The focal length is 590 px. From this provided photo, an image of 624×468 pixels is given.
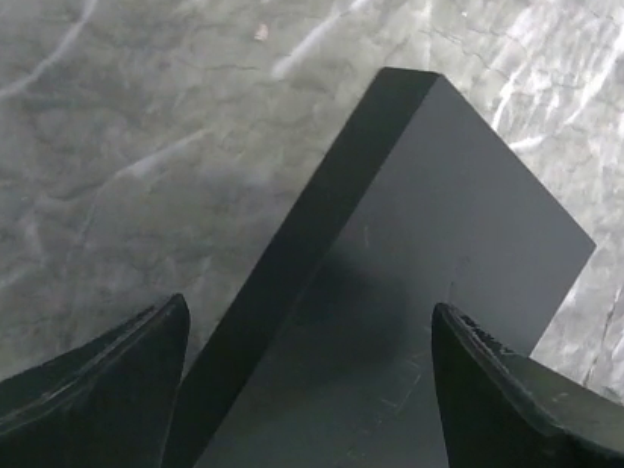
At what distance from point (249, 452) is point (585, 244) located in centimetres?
13.0

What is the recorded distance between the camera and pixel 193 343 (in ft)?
0.538

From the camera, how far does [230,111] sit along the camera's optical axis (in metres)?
0.151

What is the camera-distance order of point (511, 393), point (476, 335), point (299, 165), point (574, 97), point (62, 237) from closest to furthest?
1. point (511, 393)
2. point (476, 335)
3. point (62, 237)
4. point (299, 165)
5. point (574, 97)

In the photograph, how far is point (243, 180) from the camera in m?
0.158

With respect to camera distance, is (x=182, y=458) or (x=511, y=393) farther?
(x=182, y=458)

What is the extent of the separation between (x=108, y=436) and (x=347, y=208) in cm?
7.7

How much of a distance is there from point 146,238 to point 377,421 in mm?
85

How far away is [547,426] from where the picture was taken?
0.073 metres

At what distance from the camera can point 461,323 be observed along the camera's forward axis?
125 mm

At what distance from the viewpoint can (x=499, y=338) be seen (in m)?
0.191

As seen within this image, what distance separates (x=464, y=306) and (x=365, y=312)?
37 millimetres

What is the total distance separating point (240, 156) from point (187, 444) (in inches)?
2.95

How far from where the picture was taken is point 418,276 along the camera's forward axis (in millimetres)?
164

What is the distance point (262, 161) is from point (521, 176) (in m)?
0.076

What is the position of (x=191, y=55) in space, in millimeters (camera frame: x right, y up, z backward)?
(-28, 42, -142)

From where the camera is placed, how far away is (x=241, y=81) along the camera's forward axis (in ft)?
0.492

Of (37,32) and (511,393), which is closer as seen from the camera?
(511,393)

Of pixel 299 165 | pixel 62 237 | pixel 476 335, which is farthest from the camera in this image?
pixel 299 165

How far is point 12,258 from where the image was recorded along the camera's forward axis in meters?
0.135

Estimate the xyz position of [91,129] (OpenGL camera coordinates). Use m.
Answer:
(-0.050, 0.024, -0.136)

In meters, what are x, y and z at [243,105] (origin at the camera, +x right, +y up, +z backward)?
(-0.017, 0.033, -0.152)
